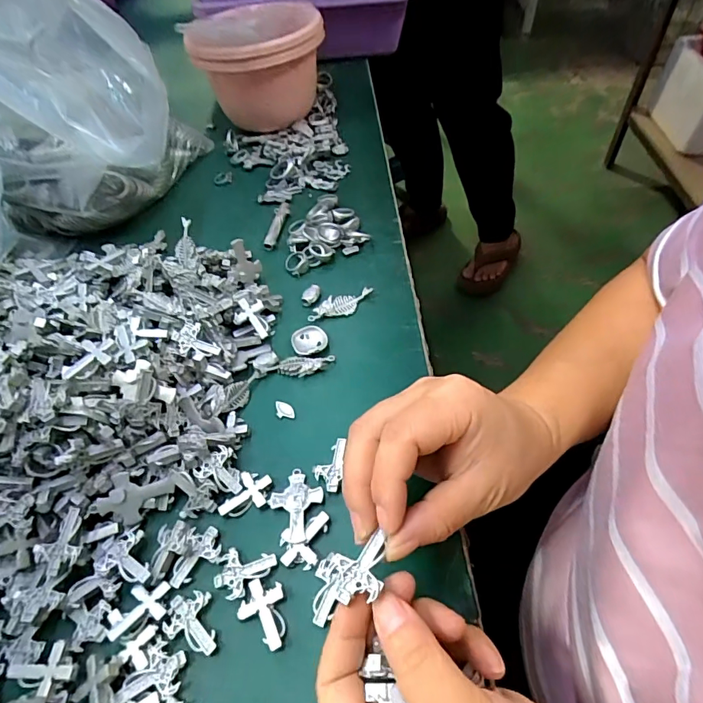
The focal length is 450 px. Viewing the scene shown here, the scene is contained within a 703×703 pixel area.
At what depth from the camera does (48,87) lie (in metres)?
0.364

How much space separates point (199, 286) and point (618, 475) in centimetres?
30.6

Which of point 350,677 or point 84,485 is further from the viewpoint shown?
point 84,485

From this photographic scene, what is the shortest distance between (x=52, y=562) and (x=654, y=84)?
1858 mm

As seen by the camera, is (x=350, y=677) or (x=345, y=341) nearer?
(x=350, y=677)

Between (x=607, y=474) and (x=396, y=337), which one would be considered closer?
(x=607, y=474)

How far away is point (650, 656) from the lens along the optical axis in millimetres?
192

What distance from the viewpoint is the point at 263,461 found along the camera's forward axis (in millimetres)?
299

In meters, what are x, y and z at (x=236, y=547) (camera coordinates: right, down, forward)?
(-0.068, 0.116, 0.267)

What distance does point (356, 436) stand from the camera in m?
0.214

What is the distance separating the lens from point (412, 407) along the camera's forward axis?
211 millimetres

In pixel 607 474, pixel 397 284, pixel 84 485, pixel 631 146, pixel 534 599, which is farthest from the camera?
pixel 631 146

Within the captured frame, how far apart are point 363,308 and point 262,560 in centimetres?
20.0

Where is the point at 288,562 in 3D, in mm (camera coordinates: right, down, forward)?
(-35, 119, 255)

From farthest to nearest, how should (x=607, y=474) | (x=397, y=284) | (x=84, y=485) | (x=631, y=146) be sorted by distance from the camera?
(x=631, y=146), (x=397, y=284), (x=84, y=485), (x=607, y=474)

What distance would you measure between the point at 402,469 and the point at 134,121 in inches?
14.11

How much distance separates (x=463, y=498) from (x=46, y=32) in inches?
20.02

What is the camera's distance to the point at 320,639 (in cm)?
23.3

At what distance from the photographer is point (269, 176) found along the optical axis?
48.4 cm

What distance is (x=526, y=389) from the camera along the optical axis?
10.63 inches

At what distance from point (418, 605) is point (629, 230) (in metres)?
1.415

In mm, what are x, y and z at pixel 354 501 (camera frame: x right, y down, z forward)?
(1, 67, 204)

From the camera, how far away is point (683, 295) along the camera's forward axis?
22.4cm
